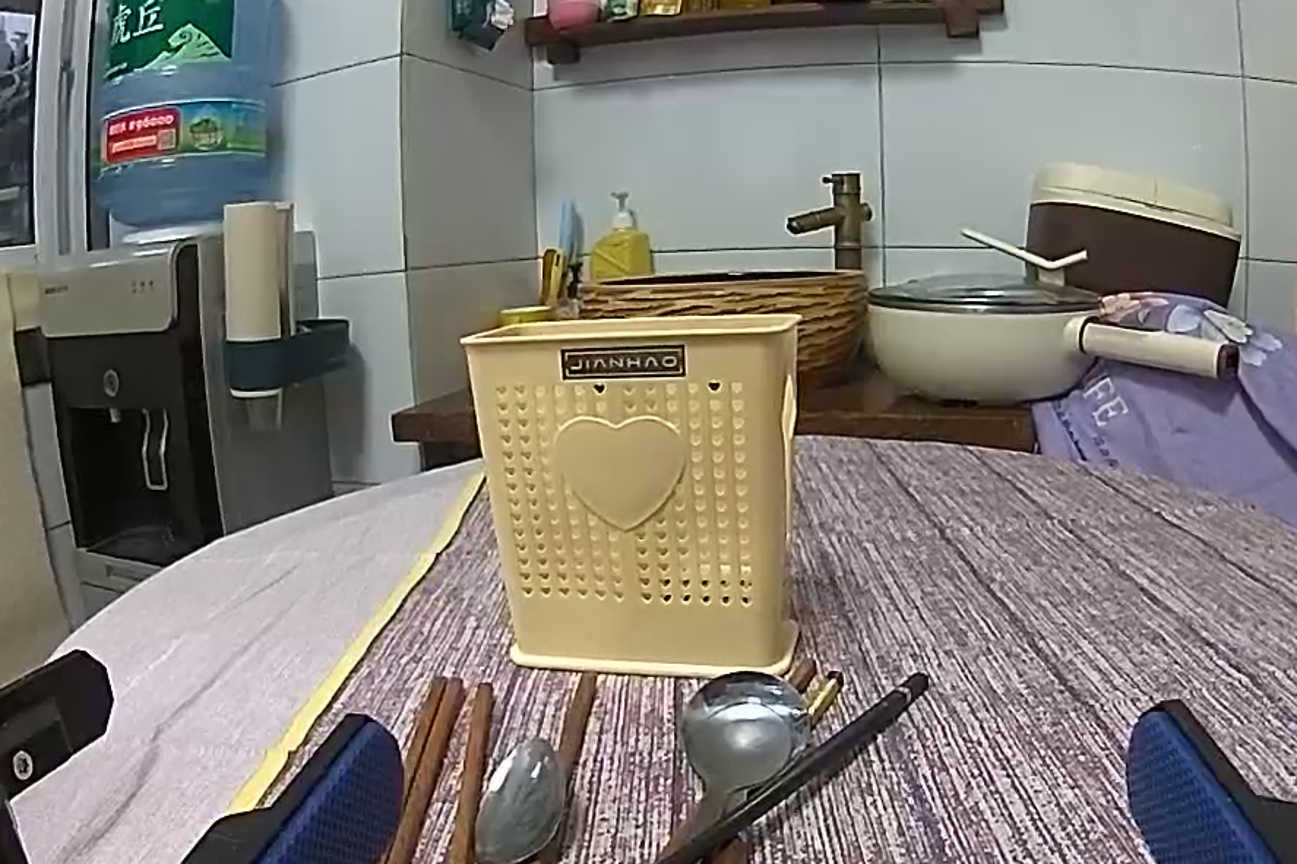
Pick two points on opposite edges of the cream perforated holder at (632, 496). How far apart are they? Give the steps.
True size ≈ 13.3 cm
Opposite edges: (489, 495), (790, 495)
Size in the image = 790 − 489 = 301 px
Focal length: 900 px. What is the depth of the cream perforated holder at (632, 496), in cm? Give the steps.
Depth = focal length × true size / size in the image = 900 × 13.3 / 301 = 39.8 cm
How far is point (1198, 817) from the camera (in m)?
0.09
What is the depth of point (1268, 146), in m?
1.22
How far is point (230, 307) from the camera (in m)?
0.93
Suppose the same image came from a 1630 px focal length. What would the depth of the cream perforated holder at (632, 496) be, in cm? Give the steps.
Depth = focal length × true size / size in the image = 1630 × 13.3 / 301 = 72.0 cm
